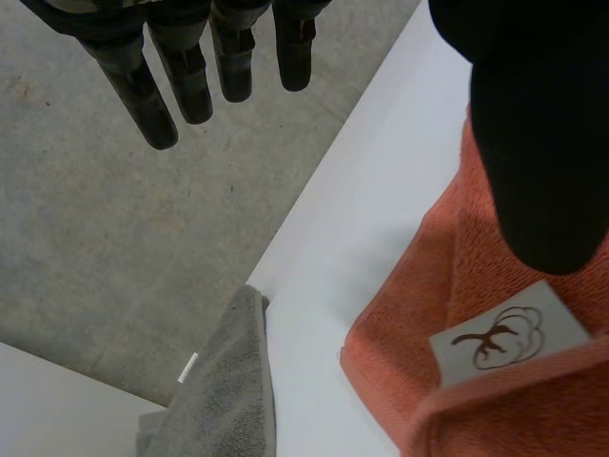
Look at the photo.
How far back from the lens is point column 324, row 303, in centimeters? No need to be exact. I'd estimate 33 centimeters.
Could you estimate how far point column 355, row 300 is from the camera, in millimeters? Around 294 millimeters.
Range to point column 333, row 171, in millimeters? 535 millimeters or so.
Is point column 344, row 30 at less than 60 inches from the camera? yes
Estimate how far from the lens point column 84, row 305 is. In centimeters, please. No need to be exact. The camera is 56 centimeters from point column 84, row 305.
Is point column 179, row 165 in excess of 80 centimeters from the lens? no
